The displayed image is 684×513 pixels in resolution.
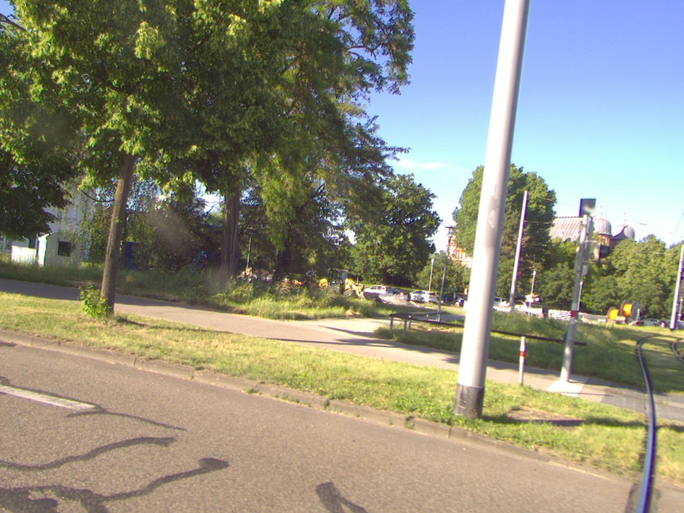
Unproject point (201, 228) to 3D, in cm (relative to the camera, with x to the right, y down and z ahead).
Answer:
(-775, -147, 2885)

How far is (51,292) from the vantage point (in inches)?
607

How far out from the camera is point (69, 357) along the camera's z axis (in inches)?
290

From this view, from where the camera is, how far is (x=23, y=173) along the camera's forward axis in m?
21.3

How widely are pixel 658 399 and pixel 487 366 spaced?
7216 millimetres

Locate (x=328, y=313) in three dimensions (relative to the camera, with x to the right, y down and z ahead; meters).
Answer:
(-0.51, 2.04, 19.77)

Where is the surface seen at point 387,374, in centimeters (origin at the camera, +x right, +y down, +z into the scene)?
(73, 186, 876)

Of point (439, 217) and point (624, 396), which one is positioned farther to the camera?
point (439, 217)

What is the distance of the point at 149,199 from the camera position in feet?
79.6

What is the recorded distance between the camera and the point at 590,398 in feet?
34.1

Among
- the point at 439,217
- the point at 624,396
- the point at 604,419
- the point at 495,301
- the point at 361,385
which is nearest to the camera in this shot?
the point at 495,301

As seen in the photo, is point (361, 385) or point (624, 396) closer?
point (361, 385)

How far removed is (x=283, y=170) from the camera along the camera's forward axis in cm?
1741

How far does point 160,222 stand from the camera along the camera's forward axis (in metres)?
26.8

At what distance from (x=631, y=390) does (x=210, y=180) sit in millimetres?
10288

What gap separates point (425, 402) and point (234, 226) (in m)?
15.0

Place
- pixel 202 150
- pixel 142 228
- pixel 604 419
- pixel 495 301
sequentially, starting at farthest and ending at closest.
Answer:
pixel 142 228, pixel 202 150, pixel 604 419, pixel 495 301

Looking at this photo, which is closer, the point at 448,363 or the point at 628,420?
the point at 628,420

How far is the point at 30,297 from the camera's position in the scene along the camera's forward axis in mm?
13349

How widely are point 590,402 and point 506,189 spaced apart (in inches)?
176

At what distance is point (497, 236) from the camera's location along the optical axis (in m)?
6.71

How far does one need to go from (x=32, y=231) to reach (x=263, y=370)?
1709 centimetres

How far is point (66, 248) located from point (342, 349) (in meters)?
24.4
